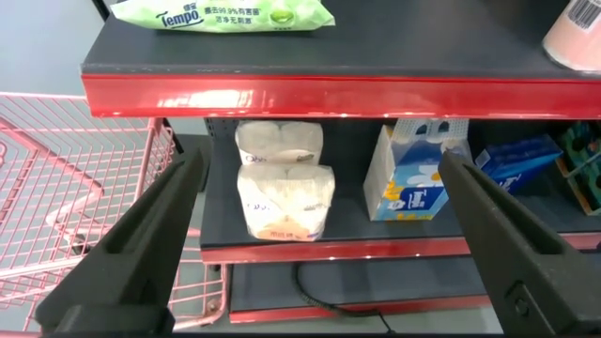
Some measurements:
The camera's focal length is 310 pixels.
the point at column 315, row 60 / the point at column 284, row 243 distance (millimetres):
442
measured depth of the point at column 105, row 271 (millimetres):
72
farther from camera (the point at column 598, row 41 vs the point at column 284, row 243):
point at column 284, row 243
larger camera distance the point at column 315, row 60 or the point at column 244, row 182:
point at column 244, row 182
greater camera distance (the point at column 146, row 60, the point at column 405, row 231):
point at column 405, row 231
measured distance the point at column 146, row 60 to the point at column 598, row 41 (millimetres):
423
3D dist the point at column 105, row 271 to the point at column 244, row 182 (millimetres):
467
